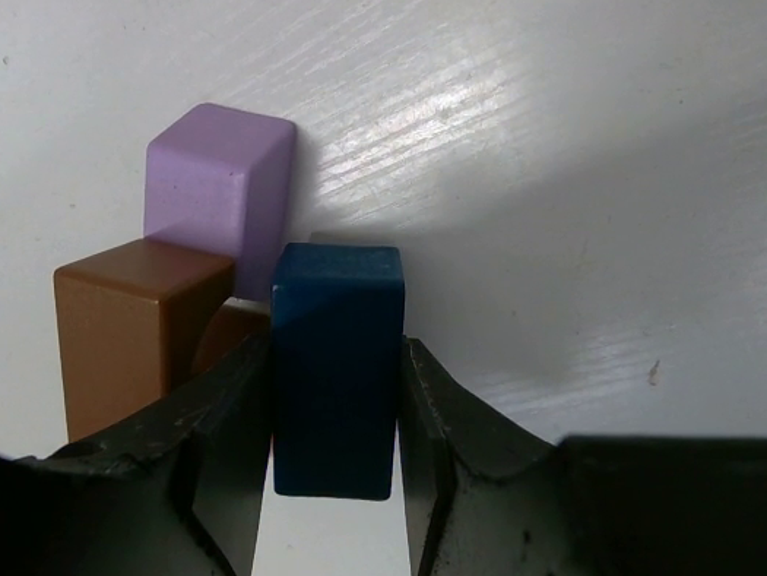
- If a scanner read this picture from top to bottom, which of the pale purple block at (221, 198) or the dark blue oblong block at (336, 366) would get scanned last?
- the dark blue oblong block
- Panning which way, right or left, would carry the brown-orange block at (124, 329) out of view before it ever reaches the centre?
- right
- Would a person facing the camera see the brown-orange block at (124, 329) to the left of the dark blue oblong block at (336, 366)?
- no
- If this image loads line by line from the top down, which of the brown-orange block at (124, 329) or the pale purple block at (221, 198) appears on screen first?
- the pale purple block
